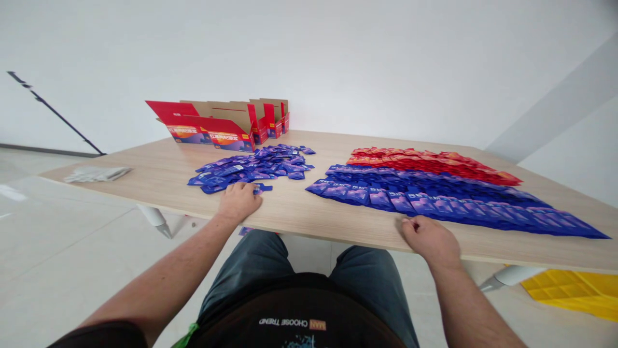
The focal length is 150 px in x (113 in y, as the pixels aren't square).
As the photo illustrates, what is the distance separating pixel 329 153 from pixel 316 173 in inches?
9.94

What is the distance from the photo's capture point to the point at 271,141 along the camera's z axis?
1087 mm

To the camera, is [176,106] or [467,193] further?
[176,106]

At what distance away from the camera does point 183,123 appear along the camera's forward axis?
0.75 metres

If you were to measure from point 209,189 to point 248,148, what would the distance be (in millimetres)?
369

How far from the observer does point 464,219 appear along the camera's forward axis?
40.5 cm

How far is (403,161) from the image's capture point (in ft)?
2.07

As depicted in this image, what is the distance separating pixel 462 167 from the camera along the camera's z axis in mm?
602

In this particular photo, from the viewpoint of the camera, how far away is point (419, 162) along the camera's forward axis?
0.62 meters

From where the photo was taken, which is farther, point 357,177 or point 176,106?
point 176,106

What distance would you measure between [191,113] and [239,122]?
22.8cm

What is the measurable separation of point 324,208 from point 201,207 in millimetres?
364

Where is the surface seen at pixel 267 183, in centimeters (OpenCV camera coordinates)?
(-14.2, 4.1, 55.0)

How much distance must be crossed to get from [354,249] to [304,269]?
1.734 ft

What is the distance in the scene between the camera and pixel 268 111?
0.88m

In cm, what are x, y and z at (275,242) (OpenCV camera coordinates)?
(-11.6, 33.9, 56.8)

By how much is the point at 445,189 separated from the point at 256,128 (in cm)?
90.6

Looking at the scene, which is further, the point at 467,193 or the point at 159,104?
the point at 159,104

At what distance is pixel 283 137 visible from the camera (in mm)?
1170

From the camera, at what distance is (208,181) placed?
0.50 metres

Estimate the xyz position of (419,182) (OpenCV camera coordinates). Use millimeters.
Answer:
(397, 35, 528)
